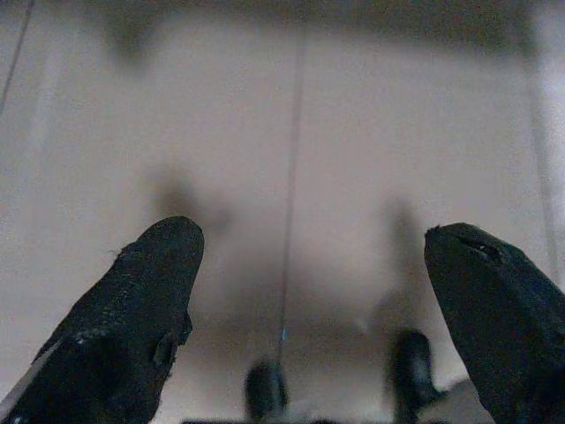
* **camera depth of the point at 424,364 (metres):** 0.601
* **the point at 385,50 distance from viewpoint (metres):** 0.815
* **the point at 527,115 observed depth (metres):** 0.822
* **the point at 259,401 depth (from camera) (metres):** 0.576
